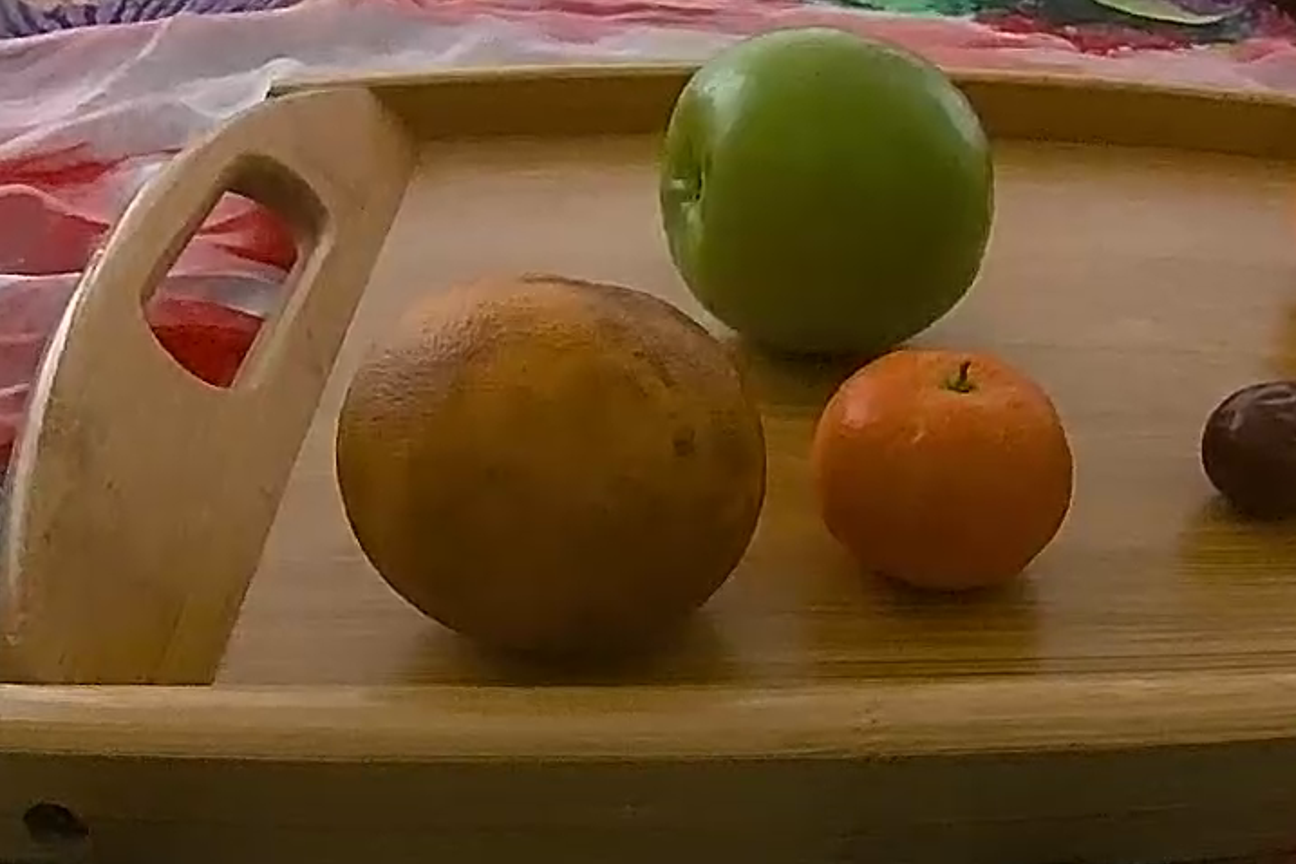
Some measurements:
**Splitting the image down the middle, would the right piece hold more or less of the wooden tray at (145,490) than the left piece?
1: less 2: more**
1

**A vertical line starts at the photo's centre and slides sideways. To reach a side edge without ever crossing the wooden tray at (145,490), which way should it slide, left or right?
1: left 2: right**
2

